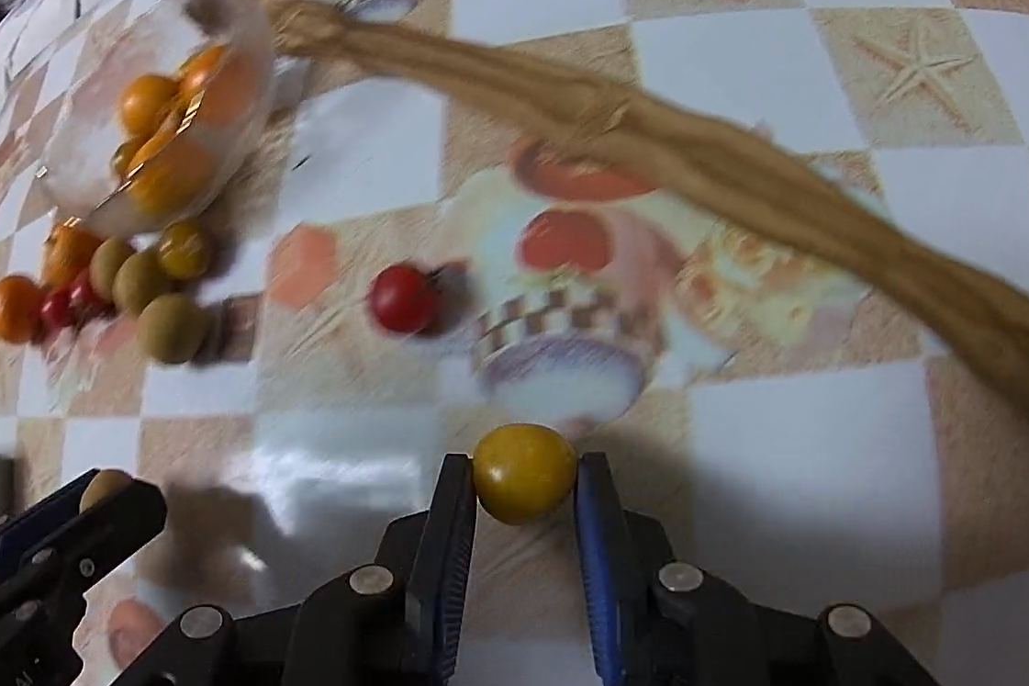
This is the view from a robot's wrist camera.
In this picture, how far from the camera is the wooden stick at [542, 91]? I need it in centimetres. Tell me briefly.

Measured from the camera, the wooden stick at [542, 91] is 16.3cm away.

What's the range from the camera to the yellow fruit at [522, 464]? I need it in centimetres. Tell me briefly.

Relative to the camera, the yellow fruit at [522, 464] sits at a depth of 10.9cm.

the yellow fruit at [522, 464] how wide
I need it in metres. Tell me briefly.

A gripper closing on the yellow fruit at [522, 464] needs an opening of about 0.021m.

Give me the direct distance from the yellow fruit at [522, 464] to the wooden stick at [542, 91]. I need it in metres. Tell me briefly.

The straight-line distance between the yellow fruit at [522, 464] and the wooden stick at [542, 91] is 0.114m.

